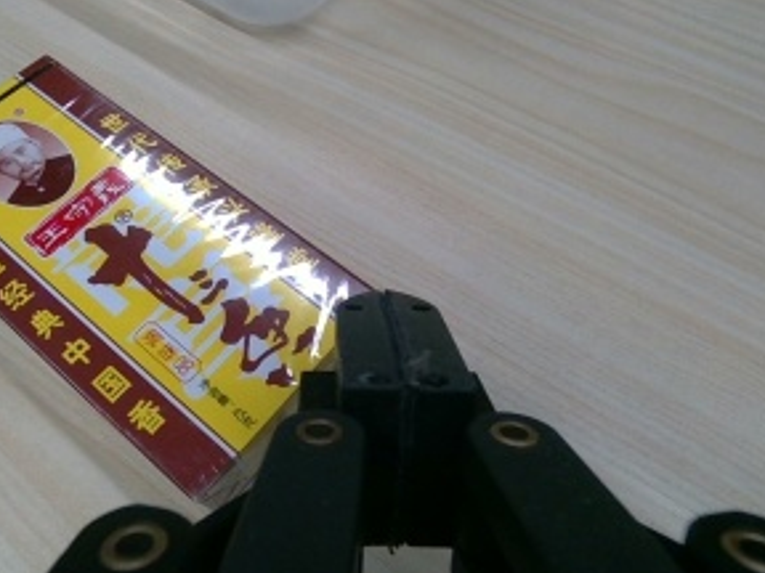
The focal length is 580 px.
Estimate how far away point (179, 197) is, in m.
0.143
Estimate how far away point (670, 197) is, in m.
0.171
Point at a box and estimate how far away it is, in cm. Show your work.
Position in the image: (160, 287)
Edges: (39, 351), (184, 154)
Size in the image = √((184 − 39)² + (351 − 154)²) = 245 px
Physical size ≈ 5.9 cm
Depth = focal length × physical size ÷ size in the image = 580 × 5.9 ÷ 245 = 14.0 cm
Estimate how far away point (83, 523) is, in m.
0.130
